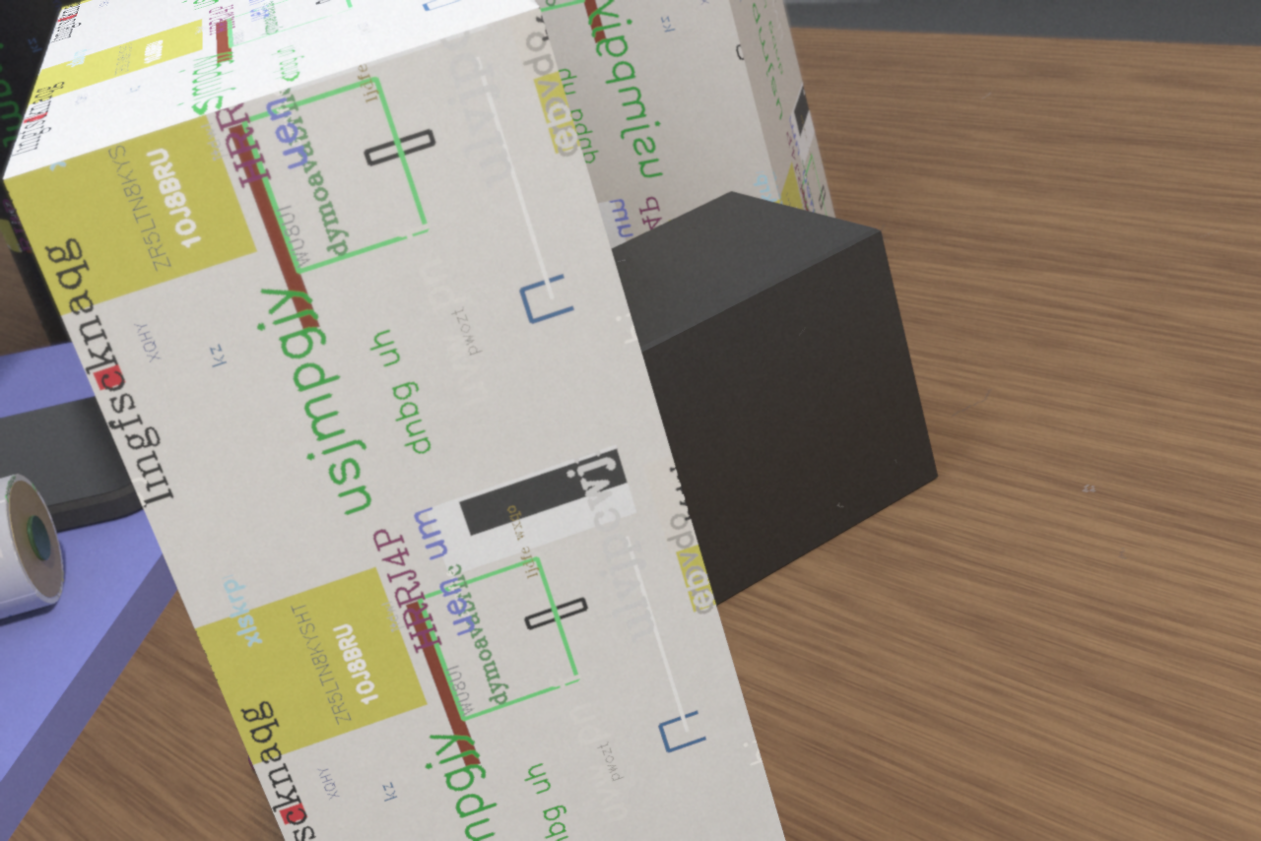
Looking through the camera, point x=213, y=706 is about 44.8 centimeters away.
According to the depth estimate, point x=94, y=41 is 24.7 centimeters from the camera.
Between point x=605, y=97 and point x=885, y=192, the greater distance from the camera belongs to point x=885, y=192.
